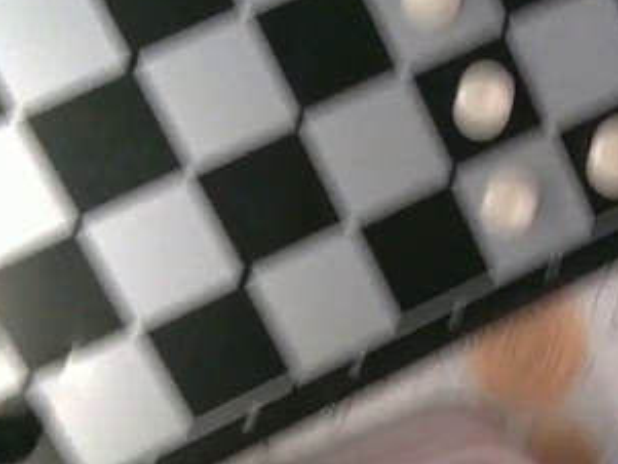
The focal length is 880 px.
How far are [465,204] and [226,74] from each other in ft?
0.24

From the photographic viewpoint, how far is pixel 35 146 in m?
0.25

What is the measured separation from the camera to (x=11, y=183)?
0.25 m

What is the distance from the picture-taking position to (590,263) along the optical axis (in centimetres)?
25.0

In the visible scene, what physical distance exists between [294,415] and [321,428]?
1.5 cm

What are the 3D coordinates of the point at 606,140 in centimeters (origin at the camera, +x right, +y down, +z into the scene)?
(8.5, -2.6, 24.3)

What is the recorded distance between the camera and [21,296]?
0.25 metres

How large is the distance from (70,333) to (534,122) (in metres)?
0.14

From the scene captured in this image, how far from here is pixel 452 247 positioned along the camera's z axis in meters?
0.25

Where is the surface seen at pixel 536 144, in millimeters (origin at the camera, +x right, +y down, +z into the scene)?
(66, -25, 247)

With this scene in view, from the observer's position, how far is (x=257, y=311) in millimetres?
252

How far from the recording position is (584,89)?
0.806 ft

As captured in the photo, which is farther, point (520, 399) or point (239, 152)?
point (520, 399)

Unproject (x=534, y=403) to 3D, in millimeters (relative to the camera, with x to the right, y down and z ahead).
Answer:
(72, 54, 271)

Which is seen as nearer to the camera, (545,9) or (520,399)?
(545,9)

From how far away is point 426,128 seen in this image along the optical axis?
0.25 metres

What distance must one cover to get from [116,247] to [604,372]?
0.15m

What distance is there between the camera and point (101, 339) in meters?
0.25

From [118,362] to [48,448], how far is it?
3.0 centimetres

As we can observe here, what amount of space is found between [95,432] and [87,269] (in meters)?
0.04
